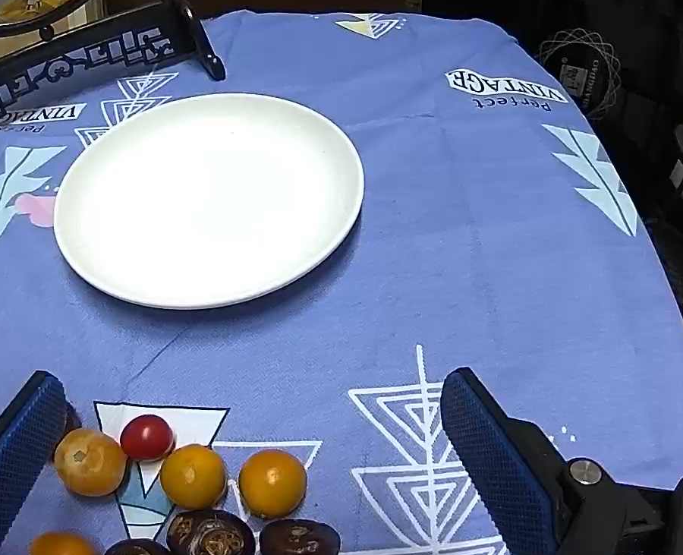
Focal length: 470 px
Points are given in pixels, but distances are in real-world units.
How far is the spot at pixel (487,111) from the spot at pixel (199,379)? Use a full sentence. Going straight from the spot at pixel (487,111) to the spot at pixel (199,379) covers 0.399 meters.
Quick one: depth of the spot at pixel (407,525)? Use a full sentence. Seen from the camera, the spot at pixel (407,525) lies at a depth of 0.239 meters.
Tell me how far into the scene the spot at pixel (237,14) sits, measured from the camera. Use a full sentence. The depth at the spot at pixel (237,14) is 0.635 meters.
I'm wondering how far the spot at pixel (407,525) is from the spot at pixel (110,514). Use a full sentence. The distance separating the spot at pixel (110,514) and the spot at pixel (407,525) is roughly 0.172 meters.
